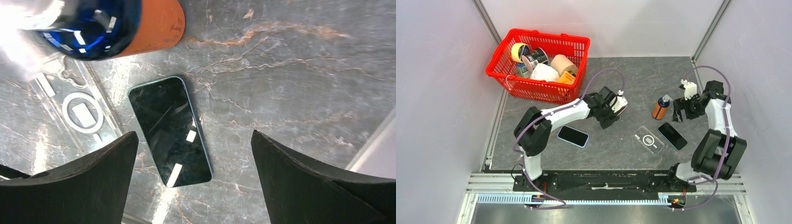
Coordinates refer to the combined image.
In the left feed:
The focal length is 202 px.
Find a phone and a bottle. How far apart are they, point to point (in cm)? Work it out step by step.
Phone: pixel (170, 131), depth ≈ 24.7 cm
Bottle: pixel (154, 23), depth ≈ 11.5 cm
Difference in the image plane ≈ 7.5 cm
Depth difference = 24.7 - 11.5 = 13.2 cm
Straight-line distance = √(difference in the image plane² + depth difference²) = √(7.5² + 13.2²) = 15.2 cm
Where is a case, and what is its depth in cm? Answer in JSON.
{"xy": [79, 112], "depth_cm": 26.0}
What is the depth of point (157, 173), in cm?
28.0
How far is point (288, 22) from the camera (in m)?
0.200
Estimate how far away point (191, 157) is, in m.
0.255
